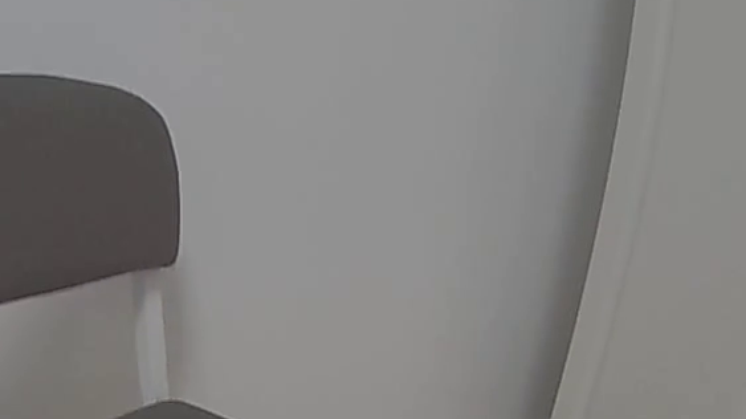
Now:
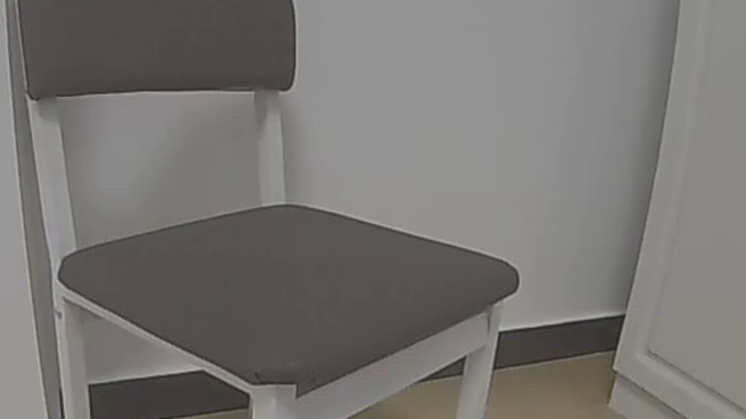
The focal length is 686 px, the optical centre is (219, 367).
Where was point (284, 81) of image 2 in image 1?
[164, 260]
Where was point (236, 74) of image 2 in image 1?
[104, 266]
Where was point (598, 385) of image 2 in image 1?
out of view
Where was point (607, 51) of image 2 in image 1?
[526, 166]
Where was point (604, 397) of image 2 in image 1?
out of view
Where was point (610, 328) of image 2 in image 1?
out of view
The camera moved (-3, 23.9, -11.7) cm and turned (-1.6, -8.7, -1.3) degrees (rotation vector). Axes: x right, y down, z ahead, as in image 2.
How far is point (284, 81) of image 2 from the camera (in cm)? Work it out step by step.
Match in image 1: (164, 260)
Lens distortion: too large to triangulate
Estimated depth ≈ 87.5 cm
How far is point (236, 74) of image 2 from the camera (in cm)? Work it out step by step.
Match in image 1: (104, 266)
Lens distortion: too large to triangulate
Estimated depth ≈ 81.8 cm
